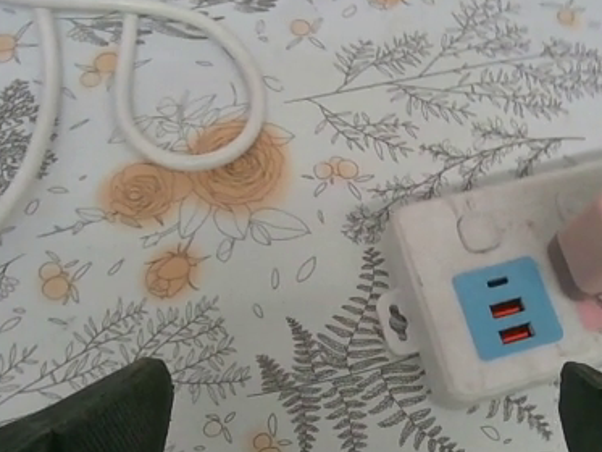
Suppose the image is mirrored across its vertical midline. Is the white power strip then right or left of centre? left
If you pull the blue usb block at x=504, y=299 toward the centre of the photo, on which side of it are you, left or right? left
